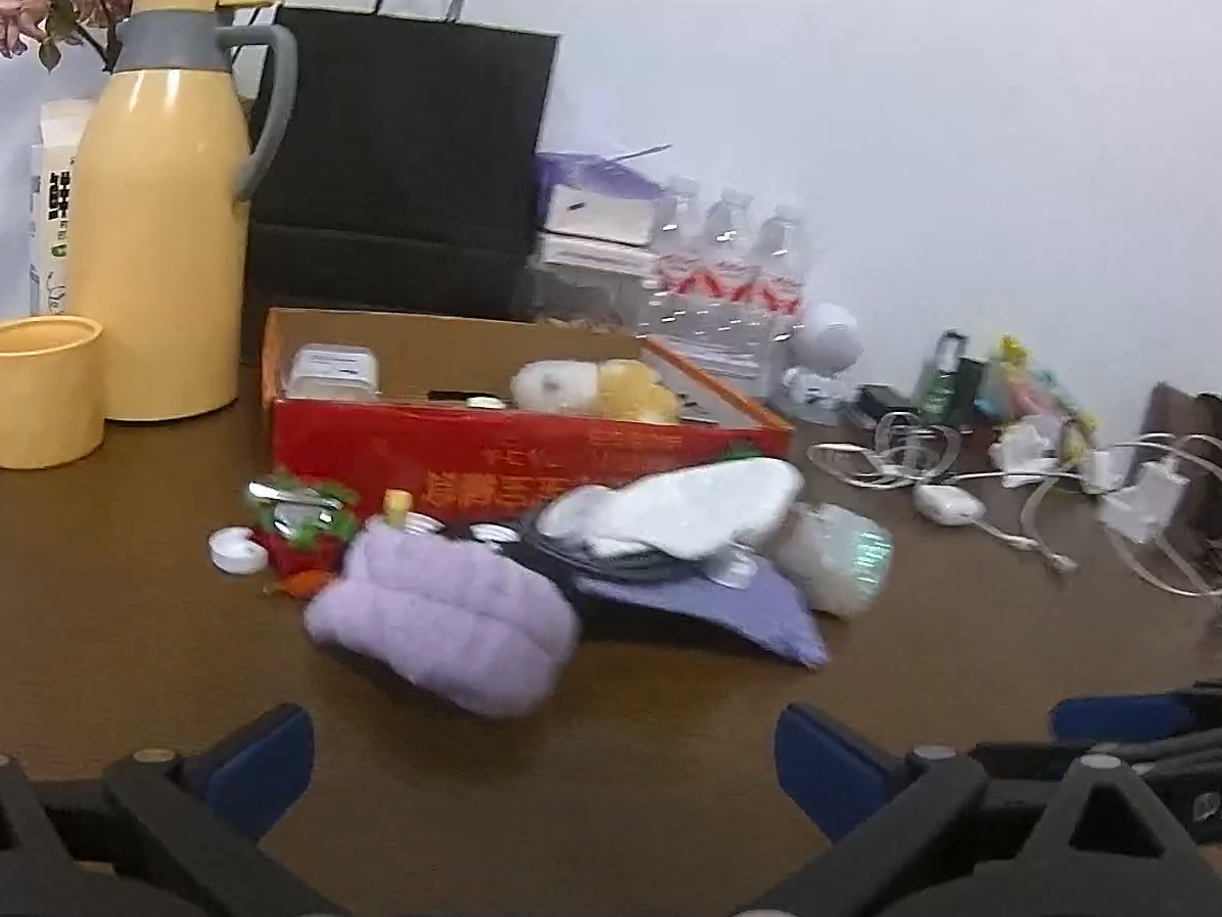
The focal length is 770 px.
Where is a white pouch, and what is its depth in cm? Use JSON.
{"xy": [685, 506], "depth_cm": 35.7}
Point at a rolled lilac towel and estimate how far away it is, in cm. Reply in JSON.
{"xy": [450, 624], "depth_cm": 27.5}
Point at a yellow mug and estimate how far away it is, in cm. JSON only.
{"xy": [31, 394], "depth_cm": 37.3}
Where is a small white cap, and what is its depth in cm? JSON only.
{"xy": [237, 549], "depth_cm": 34.7}
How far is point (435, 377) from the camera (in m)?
0.598
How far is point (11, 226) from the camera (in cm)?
60.6
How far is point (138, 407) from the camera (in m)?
0.463
